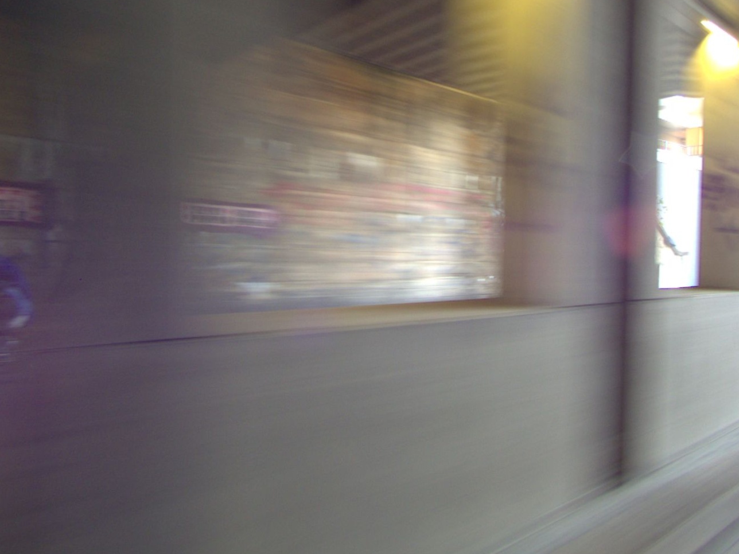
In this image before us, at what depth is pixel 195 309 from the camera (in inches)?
328

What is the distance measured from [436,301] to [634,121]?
1.92 m

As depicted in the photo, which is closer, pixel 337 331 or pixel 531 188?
pixel 531 188

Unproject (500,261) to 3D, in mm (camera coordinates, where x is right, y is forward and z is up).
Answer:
(746, 3224, 87)

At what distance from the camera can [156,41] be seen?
1619 mm

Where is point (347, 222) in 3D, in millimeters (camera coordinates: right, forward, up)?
(-386, 9973, 916)

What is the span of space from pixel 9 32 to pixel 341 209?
8.41m

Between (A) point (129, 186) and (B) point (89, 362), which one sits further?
(A) point (129, 186)

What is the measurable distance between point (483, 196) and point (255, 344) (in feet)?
16.8

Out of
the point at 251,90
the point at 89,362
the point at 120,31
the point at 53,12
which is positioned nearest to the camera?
the point at 53,12

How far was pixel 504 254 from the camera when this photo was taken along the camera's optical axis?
3.19 m

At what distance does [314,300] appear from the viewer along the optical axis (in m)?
9.62

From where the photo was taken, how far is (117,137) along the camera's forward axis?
756cm

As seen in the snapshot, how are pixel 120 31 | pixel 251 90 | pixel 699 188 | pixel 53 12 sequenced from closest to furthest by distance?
pixel 53 12
pixel 120 31
pixel 251 90
pixel 699 188

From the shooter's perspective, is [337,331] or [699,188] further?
[337,331]

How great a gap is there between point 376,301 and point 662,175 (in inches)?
85.1

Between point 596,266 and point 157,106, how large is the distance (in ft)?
8.28

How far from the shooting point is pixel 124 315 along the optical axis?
770 centimetres

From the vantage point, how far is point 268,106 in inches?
68.2

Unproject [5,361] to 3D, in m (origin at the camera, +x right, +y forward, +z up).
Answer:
(-3.53, 5.66, -0.78)

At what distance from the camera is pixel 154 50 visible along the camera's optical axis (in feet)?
5.28

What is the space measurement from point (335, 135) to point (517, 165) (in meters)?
6.97

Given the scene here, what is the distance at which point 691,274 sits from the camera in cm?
527
